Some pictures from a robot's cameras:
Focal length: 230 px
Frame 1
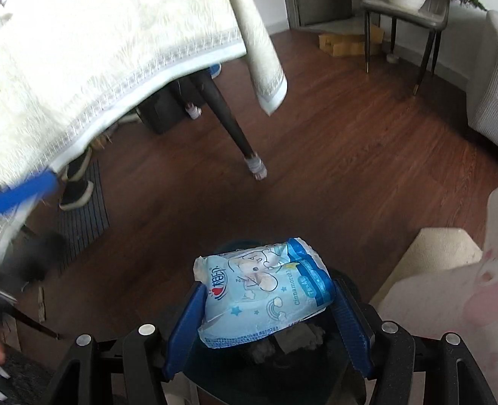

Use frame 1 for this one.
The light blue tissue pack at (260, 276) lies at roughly 4.4 in from the camera.
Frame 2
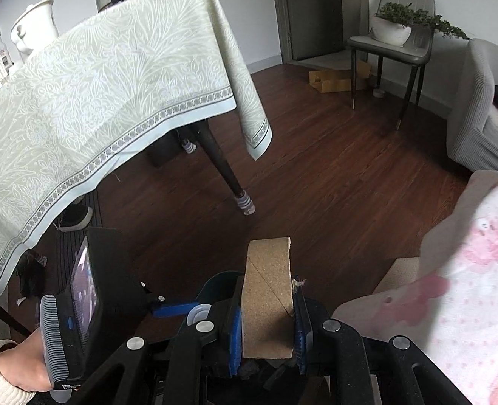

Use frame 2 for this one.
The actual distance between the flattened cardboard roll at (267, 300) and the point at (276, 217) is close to 27.9 in.
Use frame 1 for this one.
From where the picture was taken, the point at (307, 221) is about 24.9 in away.
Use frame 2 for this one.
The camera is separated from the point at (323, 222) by 29.2 in.
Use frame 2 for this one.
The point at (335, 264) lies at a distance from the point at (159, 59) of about 26.7 in.
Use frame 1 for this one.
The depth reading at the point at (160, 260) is 26.7 in.
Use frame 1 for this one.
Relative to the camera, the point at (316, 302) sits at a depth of 3.9 in.
